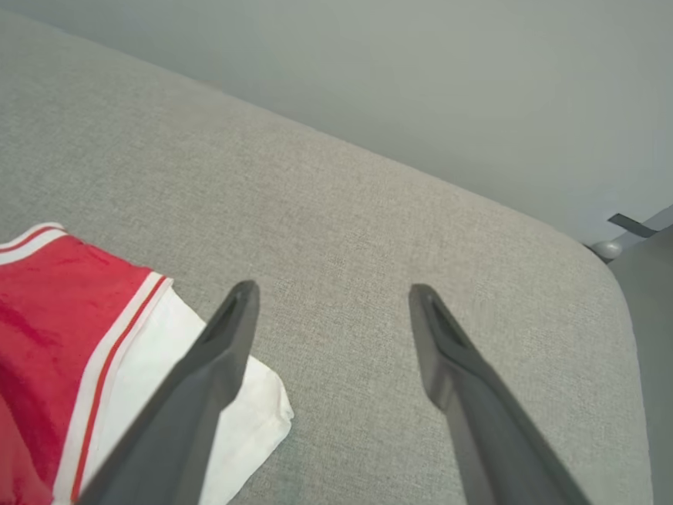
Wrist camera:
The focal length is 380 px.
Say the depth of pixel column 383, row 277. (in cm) Roughly 30.1 centimeters from the viewpoint.
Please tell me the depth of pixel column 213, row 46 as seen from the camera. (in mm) Close to 539 millimeters.
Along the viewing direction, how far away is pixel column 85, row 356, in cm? Roughly 20.6 centimeters from the viewpoint.
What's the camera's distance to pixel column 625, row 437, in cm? 30.1 centimeters, roughly.
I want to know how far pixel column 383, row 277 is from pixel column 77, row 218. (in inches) Close to 9.0 inches.
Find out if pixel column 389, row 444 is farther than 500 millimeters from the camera no
